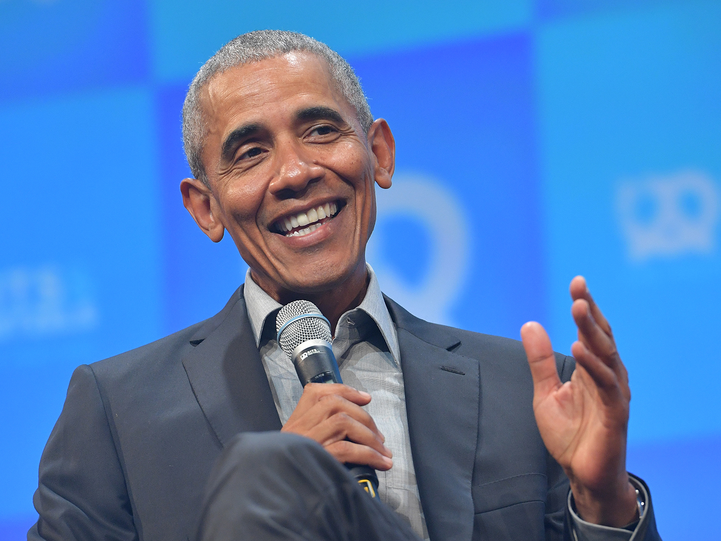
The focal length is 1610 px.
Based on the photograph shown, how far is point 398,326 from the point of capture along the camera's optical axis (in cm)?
404

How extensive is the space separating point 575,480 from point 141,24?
3.13 meters

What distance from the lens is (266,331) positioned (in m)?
3.73

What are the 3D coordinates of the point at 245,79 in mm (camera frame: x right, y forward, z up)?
(-261, 3657, 433)

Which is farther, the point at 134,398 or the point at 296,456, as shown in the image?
the point at 134,398

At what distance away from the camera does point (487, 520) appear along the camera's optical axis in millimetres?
3351

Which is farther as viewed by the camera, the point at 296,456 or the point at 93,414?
the point at 93,414

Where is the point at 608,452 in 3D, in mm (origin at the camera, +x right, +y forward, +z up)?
(400, 2609, -295)

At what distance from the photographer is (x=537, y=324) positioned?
275 centimetres

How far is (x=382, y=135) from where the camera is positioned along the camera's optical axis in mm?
4160

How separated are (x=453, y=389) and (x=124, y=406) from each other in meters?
0.77

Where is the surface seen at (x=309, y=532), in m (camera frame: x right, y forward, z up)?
(-0.07, 2.21, -0.36)

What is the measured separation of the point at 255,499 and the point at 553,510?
1543mm

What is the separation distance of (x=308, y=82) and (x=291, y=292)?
49 cm

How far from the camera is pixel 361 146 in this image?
3.75 meters

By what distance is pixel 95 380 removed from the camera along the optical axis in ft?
11.7

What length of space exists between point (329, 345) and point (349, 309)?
41.6 inches

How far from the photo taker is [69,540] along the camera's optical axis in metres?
3.14

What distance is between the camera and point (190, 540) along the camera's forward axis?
10.3 ft

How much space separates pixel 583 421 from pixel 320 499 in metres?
0.64

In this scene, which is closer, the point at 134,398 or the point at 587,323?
the point at 587,323
